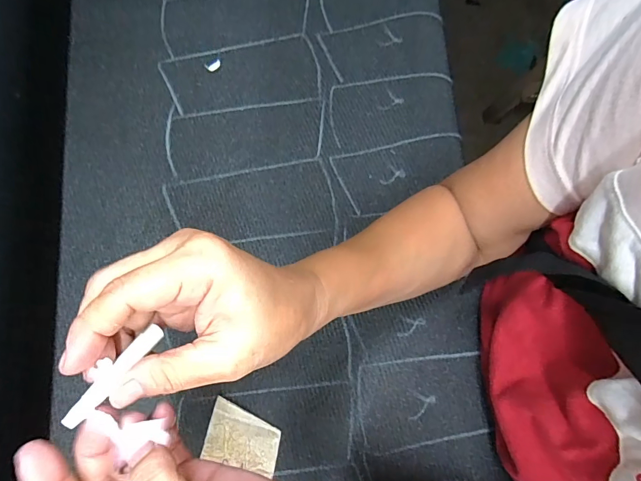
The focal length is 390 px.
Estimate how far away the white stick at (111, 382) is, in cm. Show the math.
Edges: (157, 325), (63, 426)
Actual size ≈ 6.2 cm
Size in pixels = √((157 - 63)² + (426 - 325)²) = 138 px
Distance from the camera = focal length · actual size / size in pixels = 390 · 6.2 / 138 = 17.5 cm
